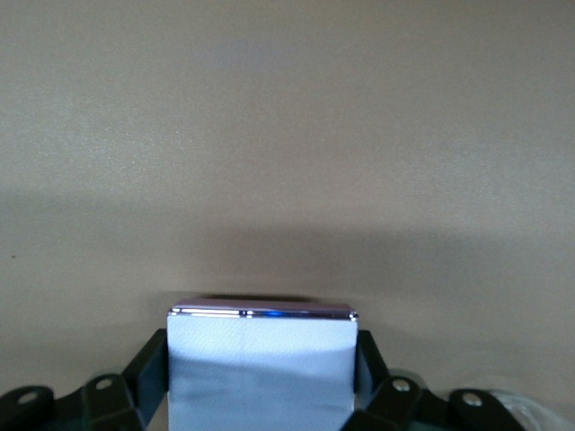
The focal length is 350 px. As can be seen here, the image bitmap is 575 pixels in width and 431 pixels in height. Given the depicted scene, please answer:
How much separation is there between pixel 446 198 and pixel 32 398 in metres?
0.175

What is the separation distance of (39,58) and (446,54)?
0.600ft

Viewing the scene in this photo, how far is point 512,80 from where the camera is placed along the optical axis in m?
0.165

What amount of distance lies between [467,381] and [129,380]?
0.509 ft

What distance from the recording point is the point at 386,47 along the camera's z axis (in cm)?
16.0

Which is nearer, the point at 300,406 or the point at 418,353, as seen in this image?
the point at 300,406

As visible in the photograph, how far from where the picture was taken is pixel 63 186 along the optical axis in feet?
0.502

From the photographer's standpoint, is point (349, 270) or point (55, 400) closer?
point (55, 400)

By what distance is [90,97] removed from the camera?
5.99 inches

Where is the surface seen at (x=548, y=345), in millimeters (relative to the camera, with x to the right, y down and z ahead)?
(130, 65, 174)

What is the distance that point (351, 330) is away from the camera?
0.443 ft

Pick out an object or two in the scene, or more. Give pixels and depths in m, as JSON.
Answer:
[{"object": "phone", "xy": [261, 378], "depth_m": 0.136}]

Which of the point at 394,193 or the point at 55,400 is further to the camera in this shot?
the point at 394,193

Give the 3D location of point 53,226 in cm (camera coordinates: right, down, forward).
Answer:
(-10.5, 0.4, 15.4)

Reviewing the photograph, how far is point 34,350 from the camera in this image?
0.156m

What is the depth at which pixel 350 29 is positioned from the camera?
15.9 centimetres

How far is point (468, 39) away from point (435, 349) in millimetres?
150

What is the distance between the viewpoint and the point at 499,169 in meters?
0.167
